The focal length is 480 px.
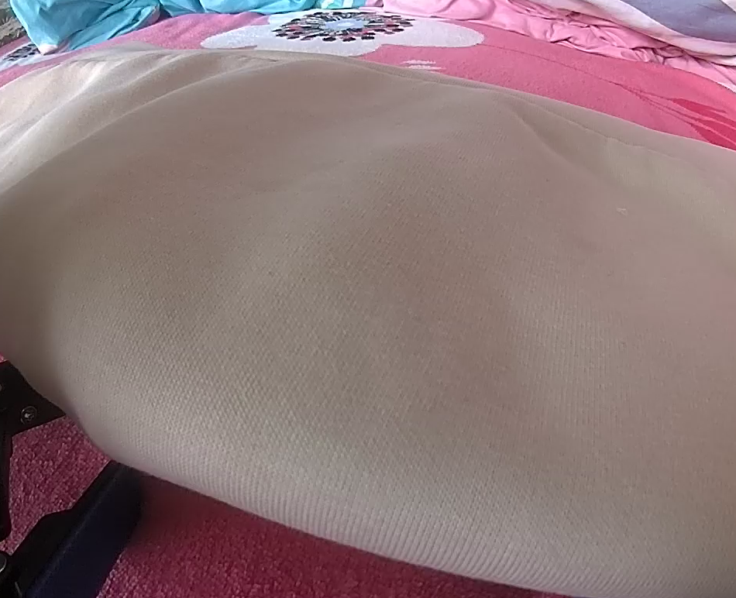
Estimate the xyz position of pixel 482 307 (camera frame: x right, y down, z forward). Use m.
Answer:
(0.020, 0.001, 0.083)

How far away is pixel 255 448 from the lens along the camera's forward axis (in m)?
0.066

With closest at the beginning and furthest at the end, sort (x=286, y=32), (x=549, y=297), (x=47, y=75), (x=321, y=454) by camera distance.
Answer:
(x=321, y=454)
(x=549, y=297)
(x=47, y=75)
(x=286, y=32)

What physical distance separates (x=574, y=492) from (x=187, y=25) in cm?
60.0

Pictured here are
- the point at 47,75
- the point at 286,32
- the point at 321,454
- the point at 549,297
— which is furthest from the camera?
the point at 286,32

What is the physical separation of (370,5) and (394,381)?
0.567 meters

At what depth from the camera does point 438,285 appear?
86 mm

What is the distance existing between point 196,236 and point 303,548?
83mm

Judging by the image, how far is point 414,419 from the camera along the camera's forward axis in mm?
67

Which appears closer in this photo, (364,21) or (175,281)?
(175,281)

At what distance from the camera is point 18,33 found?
2.071 feet

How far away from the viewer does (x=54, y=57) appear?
1.466 ft

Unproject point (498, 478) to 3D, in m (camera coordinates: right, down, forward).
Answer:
(0.019, 0.025, 0.062)

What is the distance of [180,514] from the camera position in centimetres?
11.7

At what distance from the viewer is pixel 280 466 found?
0.214 feet

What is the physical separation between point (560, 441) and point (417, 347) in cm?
2.7

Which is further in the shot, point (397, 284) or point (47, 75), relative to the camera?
point (47, 75)

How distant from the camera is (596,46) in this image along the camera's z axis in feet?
1.420

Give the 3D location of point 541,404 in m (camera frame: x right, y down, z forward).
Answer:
(0.027, 0.016, 0.070)

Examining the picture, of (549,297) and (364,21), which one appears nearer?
(549,297)

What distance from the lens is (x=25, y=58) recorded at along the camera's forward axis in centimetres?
48.2

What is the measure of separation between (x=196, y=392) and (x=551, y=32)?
21.56 inches
